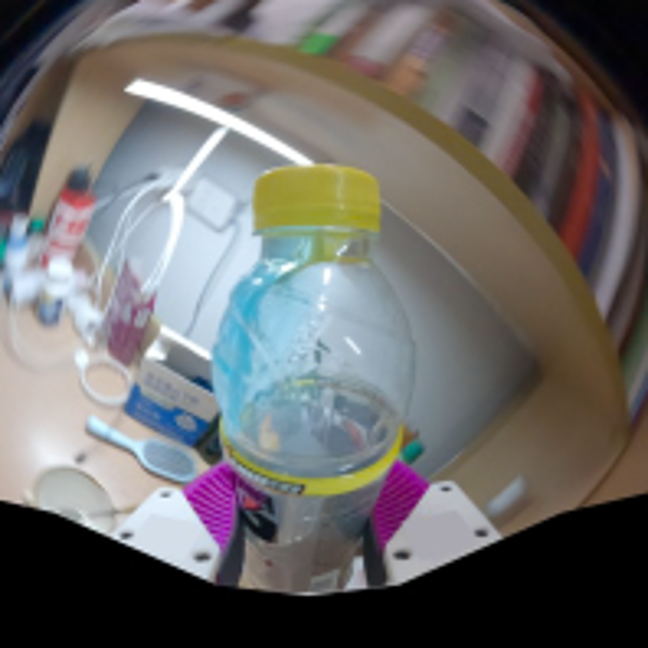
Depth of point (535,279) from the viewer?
It's about 20.1 centimeters away.
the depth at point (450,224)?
About 26.4 centimeters from the camera.
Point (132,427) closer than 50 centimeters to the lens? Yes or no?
Yes
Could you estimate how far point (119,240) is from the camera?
About 53.7 centimeters from the camera.
